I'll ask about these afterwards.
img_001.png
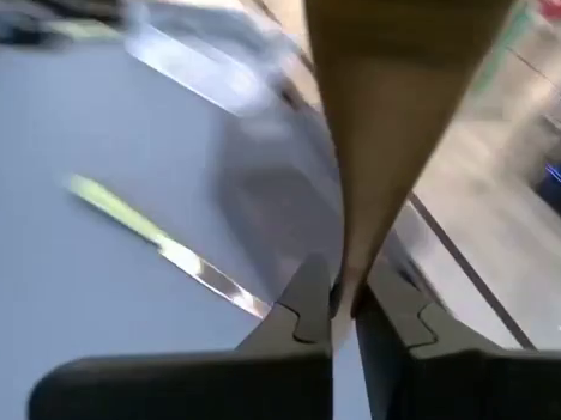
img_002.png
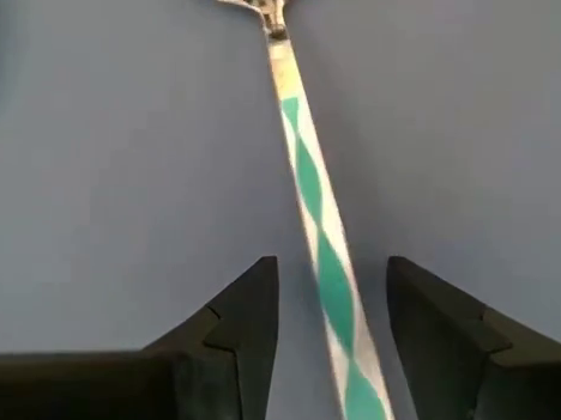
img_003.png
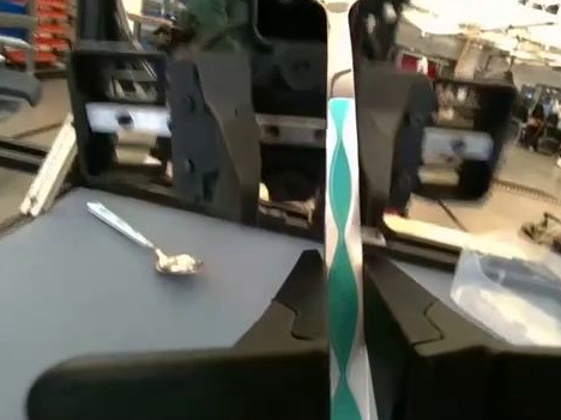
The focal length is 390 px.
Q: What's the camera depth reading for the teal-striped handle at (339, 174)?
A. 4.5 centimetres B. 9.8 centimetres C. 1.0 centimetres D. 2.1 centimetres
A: B.
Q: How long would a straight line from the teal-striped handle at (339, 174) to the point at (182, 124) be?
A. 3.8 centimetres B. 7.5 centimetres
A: B.
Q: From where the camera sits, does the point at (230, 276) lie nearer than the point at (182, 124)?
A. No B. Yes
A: A.
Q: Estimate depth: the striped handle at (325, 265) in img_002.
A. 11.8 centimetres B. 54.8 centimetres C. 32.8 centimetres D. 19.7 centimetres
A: A.
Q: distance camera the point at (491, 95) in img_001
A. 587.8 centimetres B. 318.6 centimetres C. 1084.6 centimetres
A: B.
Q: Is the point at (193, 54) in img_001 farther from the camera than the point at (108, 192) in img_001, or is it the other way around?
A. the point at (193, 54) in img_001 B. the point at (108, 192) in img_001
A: A.
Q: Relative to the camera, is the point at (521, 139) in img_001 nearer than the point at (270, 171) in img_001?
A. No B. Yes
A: A.
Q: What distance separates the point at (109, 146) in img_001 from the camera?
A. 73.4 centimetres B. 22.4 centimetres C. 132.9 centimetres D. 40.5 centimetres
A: D.
